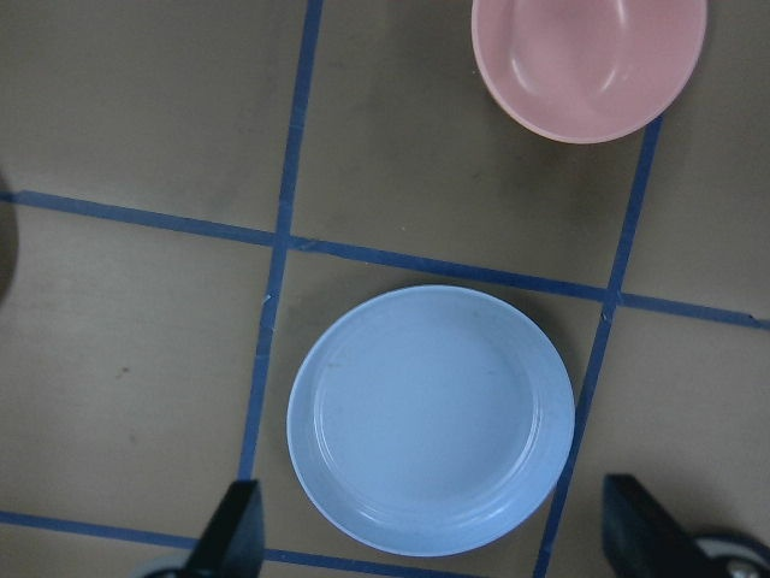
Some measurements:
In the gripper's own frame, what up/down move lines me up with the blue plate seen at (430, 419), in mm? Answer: down by 66
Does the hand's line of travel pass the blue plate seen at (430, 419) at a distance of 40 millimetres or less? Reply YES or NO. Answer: NO.
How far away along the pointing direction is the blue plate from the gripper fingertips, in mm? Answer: 247
